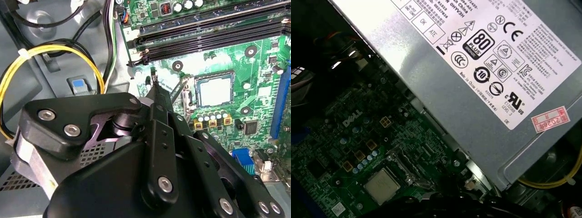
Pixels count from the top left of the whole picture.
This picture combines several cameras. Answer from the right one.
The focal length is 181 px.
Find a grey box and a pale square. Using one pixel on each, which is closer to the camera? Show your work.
Grey box: at (482, 91), depth ≈ 7.4 cm
Pale square: at (382, 185), depth ≈ 20.5 cm
Compare the depths: 7.4 < 20.5
Closer: grey box
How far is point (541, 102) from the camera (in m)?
0.074
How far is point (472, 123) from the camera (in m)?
0.074
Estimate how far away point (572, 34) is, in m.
0.075
